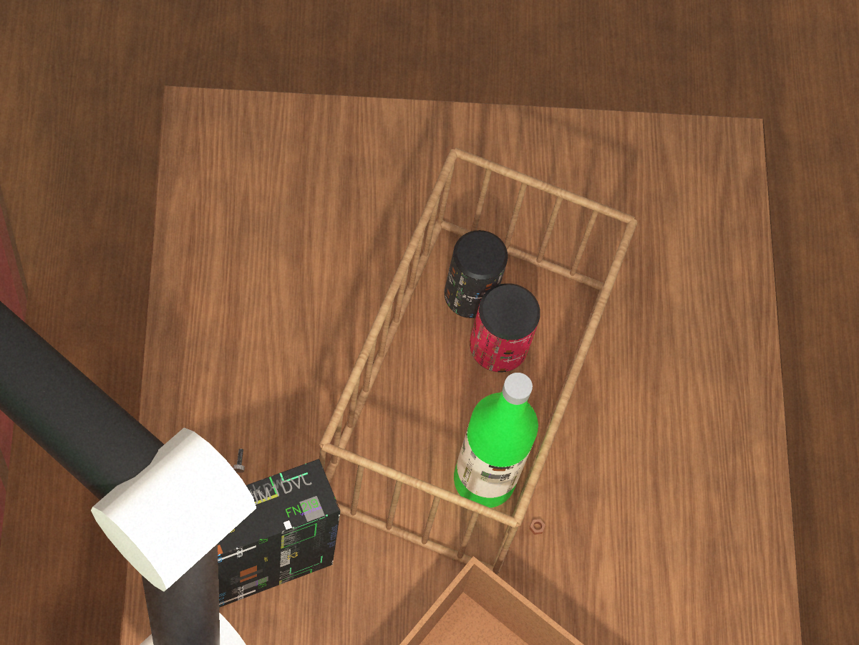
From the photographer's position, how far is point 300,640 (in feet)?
6.83

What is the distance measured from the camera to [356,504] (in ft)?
6.88

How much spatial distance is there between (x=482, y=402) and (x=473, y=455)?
6.9cm

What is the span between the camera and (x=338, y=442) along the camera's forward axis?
6.869 ft

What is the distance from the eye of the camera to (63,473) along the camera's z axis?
9.364 feet

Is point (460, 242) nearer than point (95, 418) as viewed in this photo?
No

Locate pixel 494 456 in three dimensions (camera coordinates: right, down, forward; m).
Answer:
(0.073, 0.149, 2.004)

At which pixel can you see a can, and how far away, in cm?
(504, 327), 214.5 cm

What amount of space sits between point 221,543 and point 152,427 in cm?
30.8

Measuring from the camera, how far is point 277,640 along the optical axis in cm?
208.0

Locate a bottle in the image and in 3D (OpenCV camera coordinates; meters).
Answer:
(497, 443), at (0.074, 0.134, 1.986)

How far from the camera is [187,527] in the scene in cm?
136.1

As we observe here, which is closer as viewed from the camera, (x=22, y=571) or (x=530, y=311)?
(x=530, y=311)

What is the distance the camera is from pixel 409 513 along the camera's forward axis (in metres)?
2.16

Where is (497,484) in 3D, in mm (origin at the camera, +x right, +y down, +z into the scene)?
(78, 188, 2088)

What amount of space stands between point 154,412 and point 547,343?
0.49 metres

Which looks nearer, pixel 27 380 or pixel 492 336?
pixel 27 380

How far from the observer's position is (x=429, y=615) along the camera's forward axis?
1985mm

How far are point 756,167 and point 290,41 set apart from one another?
3.630 ft
